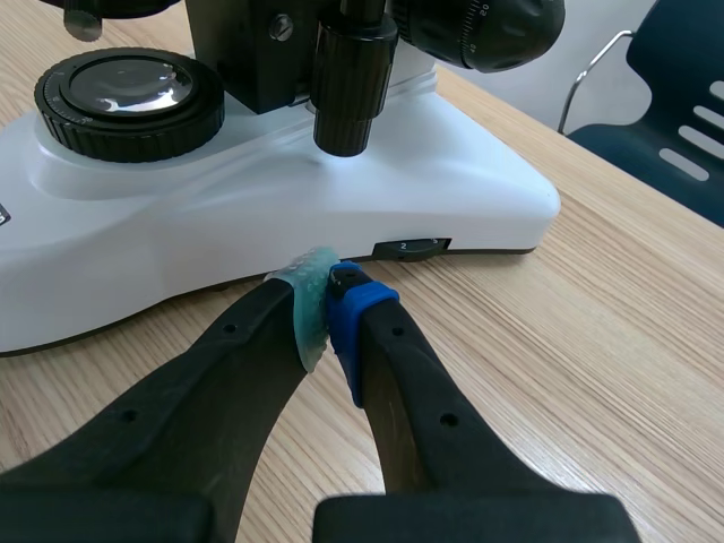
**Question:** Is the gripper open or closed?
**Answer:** Closed, or very nearly so

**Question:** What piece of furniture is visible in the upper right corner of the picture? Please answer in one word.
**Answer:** Chair

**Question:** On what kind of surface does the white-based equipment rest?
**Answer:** It rests on a light surface with a wood-grain pattern.

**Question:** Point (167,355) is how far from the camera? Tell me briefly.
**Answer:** Close to 19.1 centimetres.

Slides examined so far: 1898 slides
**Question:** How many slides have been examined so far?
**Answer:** A total of 1898 slides have been examined so far.

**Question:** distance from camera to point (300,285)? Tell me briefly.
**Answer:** Somewhere near 10.8 centimetres.

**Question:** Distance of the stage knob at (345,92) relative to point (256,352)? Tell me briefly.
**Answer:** Close to 9.6 centimetres.

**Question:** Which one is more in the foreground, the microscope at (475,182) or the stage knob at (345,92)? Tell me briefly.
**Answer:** The stage knob.

